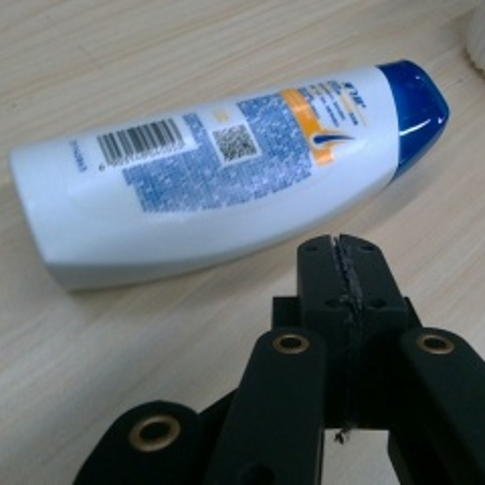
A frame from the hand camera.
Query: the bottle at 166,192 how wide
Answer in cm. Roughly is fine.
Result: 5cm
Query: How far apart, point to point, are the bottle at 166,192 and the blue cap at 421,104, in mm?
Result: 109mm
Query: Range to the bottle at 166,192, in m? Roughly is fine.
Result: 0.14m
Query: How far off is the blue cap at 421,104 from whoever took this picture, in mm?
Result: 180mm
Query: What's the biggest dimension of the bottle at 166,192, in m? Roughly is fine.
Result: 0.16m
